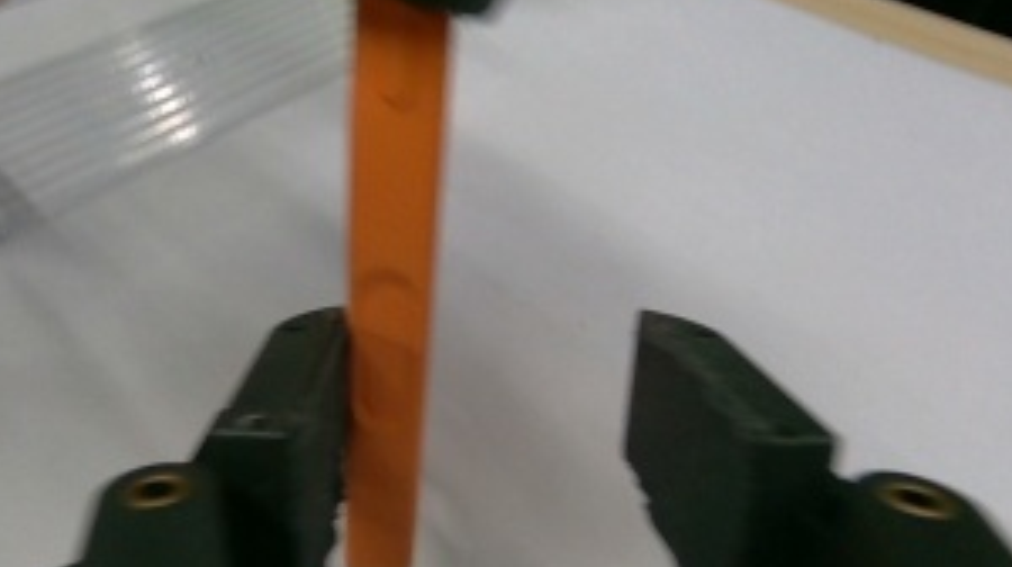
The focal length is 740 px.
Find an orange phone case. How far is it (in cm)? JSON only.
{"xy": [399, 315], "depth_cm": 9.0}
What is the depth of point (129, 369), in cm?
21.2
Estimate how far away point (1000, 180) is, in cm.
27.0
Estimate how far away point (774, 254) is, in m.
0.24
